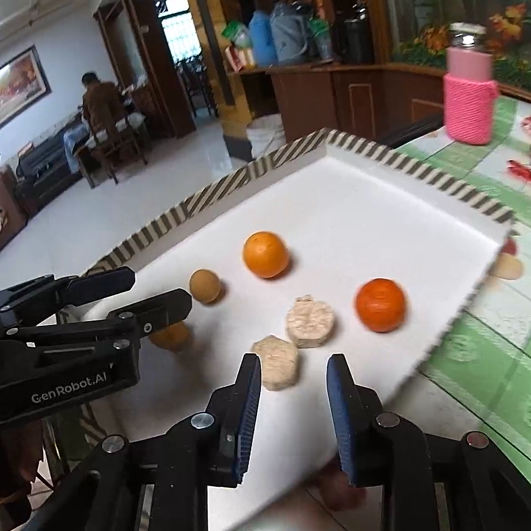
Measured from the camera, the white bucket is 166 centimeters away.
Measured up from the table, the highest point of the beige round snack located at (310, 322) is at 2 centimeters.
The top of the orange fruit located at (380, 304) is 3 centimeters above the table.
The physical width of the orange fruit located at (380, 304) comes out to 3 centimeters.
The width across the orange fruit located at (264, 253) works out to 3 centimeters.
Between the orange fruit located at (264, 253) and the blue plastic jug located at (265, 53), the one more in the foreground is the orange fruit.
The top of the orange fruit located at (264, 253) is 4 centimeters above the table.
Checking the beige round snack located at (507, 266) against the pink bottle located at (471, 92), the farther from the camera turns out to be the pink bottle.
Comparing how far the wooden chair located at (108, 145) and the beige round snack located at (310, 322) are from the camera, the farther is the wooden chair.
